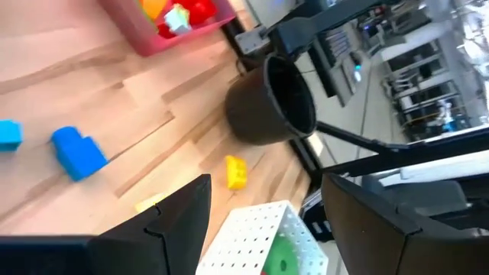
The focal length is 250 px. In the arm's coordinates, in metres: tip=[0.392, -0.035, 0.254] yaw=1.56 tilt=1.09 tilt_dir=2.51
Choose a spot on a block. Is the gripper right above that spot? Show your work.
Block: pixel (11, 129)
Spot straight below the gripper: (75, 228)
Gap right in the picture: about -0.083 m
Gap up in the picture: about 0.078 m
Picture right, in the arm's axes = (cos(yaw), sin(yaw)) = (cos(1.56), sin(1.56)) = (0.011, 1.000)
Picture up, in the arm's axes = (-sin(yaw), cos(yaw)) = (-1.000, 0.011)
Move = gap right * picture right + gap up * picture up = -0.083 * (0.011, 1.000) + 0.078 * (-1.000, 0.011) = (-0.079, -0.082) m
Target = tip + move = (0.392, -0.035) + (-0.079, -0.082) = (0.313, -0.117) m
Distance to move = sqrt((-0.079)^2 + (-0.082)^2) = 0.114 m
Lined up (within 0.02 m)? 0.114 >= 0.02, so no
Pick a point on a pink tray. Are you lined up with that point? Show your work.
Pink tray: pixel (141, 30)
Spot straight below the gripper: (75, 228)
Gap right in the picture: about 0.001 m
Gap up in the picture: about 0.279 m
Picture right, in the arm's axes = (cos(yaw), sin(yaw)) = (cos(1.56), sin(1.56)) = (0.011, 1.000)
Picture up, in the arm's axes = (-sin(yaw), cos(yaw)) = (-1.000, 0.011)
Move = gap right * picture right + gap up * picture up = 0.001 * (0.011, 1.000) + 0.279 * (-1.000, 0.011) = (-0.279, 0.004) m
Target = tip + move = (0.392, -0.035) + (-0.279, 0.004) = (0.113, -0.031) m
Distance to move = sqrt((-0.279)^2 + 0.004^2) = 0.279 m
Lined up (within 0.02 m)? 0.279 >= 0.02, so no
